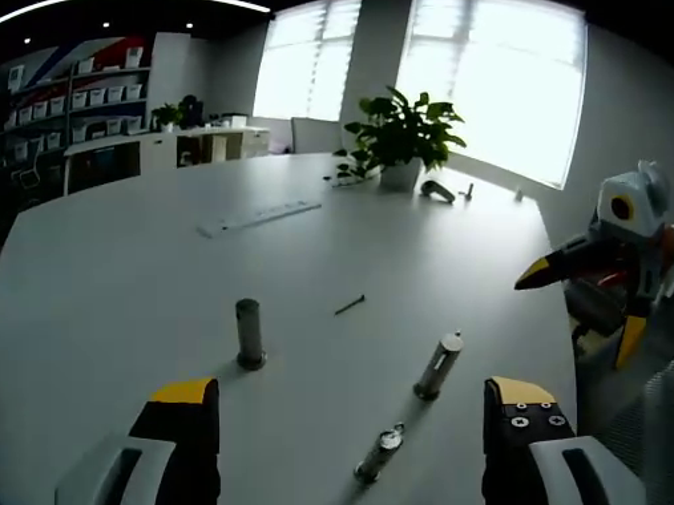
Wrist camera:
The potted plant located at (x=400, y=137) and the point at (x=237, y=350) are 81.9cm apart.
The point at (x=321, y=287) lies at a distance from the point at (x=136, y=138) of about 270.6cm.
distance from the point at (x=208, y=269) to the point at (x=416, y=65) is roughly 281.2cm
The estimated distance from the point at (x=459, y=448) to the point at (x=241, y=51) is 520.4cm.
Of the point at (x=416, y=65) and the potted plant located at (x=400, y=137), the one sitting further away is the point at (x=416, y=65).
Judging by eye, the point at (x=208, y=269) is 35.6cm from the camera.
Looking at the point at (x=459, y=448) and the point at (x=241, y=51), what sits nearer the lens is the point at (x=459, y=448).
